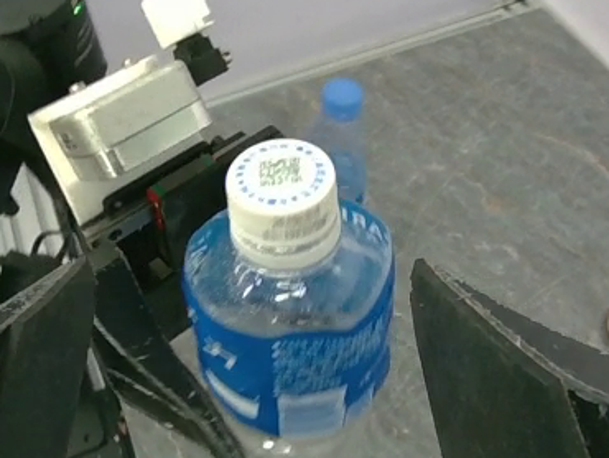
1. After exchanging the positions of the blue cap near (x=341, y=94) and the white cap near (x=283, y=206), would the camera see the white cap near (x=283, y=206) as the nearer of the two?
no
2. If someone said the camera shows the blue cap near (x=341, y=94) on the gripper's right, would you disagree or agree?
agree
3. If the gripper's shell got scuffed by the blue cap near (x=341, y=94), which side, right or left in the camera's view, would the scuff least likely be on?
left
